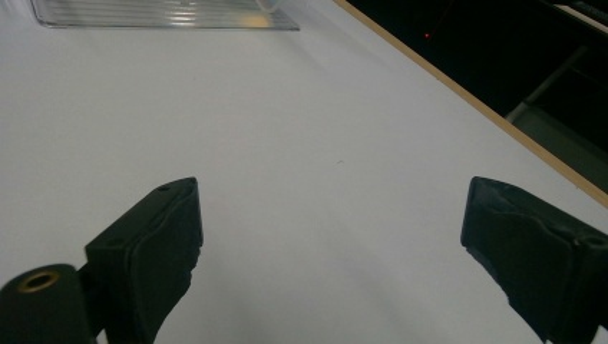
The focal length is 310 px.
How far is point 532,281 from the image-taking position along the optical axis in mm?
69

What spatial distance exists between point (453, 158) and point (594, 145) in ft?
4.744

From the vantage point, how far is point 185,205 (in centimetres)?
7.8

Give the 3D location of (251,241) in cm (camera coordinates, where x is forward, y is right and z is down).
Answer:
(16.3, -2.7, 3.6)

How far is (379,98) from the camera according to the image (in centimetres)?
31.8

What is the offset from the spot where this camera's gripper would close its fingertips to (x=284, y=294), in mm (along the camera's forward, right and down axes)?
(37, -18, 50)

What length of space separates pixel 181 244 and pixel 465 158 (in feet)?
0.941

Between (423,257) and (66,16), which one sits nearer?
(423,257)

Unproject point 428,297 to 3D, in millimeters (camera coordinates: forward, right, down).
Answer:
(176, 71, 71)

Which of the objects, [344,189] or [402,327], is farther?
[344,189]

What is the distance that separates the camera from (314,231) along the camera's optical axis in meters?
0.180

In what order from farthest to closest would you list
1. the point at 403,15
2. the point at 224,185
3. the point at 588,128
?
the point at 403,15, the point at 588,128, the point at 224,185

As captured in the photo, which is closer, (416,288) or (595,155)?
(416,288)

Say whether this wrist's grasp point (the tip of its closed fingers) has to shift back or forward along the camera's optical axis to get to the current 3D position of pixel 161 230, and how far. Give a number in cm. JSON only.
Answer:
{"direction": "back", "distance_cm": 4.6}

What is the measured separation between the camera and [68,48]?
21.7 cm

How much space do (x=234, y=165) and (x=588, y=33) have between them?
1030 mm

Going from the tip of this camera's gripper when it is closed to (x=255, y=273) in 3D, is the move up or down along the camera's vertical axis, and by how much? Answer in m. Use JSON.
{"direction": "down", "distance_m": 0.041}

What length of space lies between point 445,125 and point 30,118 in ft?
1.107

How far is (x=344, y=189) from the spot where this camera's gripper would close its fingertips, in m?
0.101

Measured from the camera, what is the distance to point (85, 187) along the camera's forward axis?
153 millimetres

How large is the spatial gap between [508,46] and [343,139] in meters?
1.551

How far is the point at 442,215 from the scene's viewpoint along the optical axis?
0.227m

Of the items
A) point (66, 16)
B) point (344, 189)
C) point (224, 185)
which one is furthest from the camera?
point (66, 16)

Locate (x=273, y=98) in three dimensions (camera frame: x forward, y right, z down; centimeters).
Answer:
(25.6, -2.4, -6.2)

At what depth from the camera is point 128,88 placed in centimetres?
20.9

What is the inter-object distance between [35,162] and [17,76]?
0.073 m

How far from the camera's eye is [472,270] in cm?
20.1
